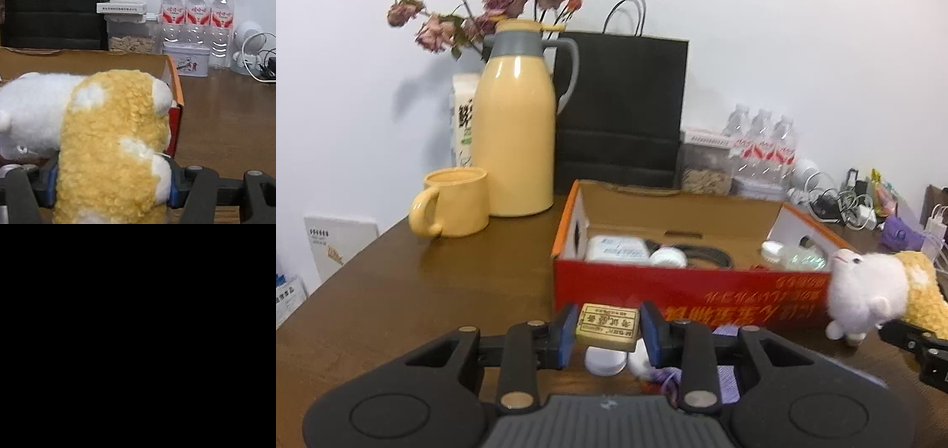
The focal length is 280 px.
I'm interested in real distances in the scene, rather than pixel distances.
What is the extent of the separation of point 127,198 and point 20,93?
8.4 centimetres

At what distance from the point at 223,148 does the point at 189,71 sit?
1.012 ft

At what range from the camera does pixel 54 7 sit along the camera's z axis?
1.913ft

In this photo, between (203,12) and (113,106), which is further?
(203,12)

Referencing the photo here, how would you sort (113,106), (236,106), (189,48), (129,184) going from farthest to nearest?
(189,48)
(236,106)
(113,106)
(129,184)

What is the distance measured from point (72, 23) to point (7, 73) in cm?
20.6

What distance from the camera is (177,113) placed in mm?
232

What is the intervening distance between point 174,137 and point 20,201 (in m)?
0.183

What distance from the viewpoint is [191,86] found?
1.729 ft

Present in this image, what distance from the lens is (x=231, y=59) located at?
0.681m

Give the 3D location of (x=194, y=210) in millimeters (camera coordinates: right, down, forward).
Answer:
(16, 27, 72)

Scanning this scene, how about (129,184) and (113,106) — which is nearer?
(129,184)

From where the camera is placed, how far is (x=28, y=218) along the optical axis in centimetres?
6.3

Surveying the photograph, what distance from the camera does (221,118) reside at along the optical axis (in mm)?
392

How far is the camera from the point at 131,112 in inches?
4.75

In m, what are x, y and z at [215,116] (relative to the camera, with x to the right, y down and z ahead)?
(0.115, 0.008, 0.398)

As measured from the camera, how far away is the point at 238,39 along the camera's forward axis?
2.084 ft

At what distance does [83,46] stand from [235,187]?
1.852 ft

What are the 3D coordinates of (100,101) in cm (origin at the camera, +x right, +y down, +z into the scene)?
(-1.7, -0.5, 12.3)

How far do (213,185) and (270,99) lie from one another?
1.512 ft

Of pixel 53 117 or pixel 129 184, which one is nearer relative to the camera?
pixel 129 184

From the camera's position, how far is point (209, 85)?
0.540 metres

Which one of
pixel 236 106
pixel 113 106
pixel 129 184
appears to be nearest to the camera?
pixel 129 184
